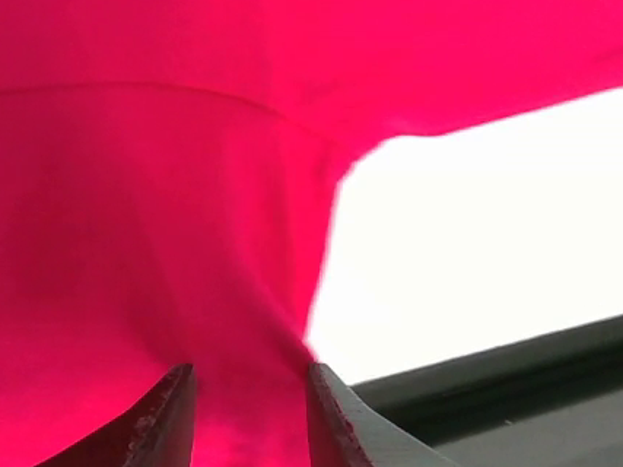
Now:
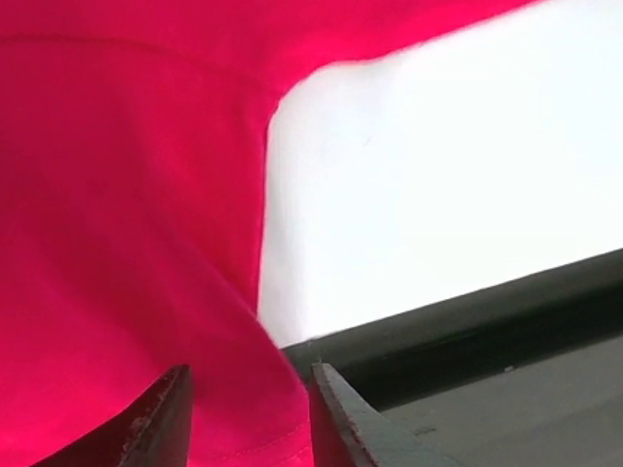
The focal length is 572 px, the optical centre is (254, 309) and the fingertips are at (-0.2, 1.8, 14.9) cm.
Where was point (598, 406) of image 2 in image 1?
[578, 459]
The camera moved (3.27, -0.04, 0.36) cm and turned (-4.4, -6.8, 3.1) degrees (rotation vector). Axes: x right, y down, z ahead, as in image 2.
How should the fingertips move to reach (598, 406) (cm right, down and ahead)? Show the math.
Match in image 1: (578, 459)
Lens distortion: small
Without the rotation = (578, 459) rotated by (4.4, 6.8, -3.1) degrees = (675, 402)
Shift in x = 675 − 598 = 77 px
Pixels from centre = 675 − 254 = 421 px
Depth = (focal length × move right − pixels from centre × move ahead) ÷ shift = (572 × 3.27 − 421 × 0.36) ÷ 77 = (1870.44 − 151.56) ÷ 77 = 1718.88 ÷ 77 = 22.3 cm
Right of the camera ≈ 13.6 cm
Down from the camera ≈ 3.8 cm
From the fingertips = (right, down, depth) − fingertips = (13.6, 3.8, 22.3) − (-0.2, 1.8, 14.9) = (13.8, 2.0, 7.4) cm
If I closed now, would that point be between the fingertips? no
